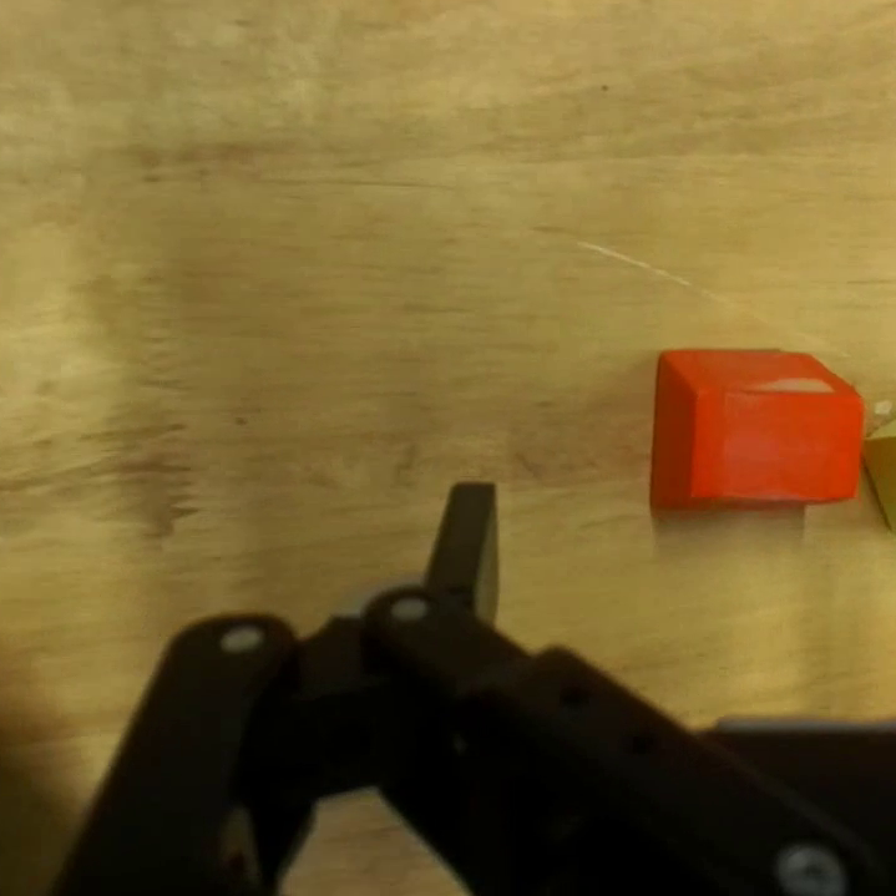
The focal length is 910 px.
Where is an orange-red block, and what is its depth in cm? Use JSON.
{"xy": [759, 414], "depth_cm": 19.8}
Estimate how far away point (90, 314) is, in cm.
19.5
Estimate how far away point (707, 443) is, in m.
0.197
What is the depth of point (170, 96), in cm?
19.3
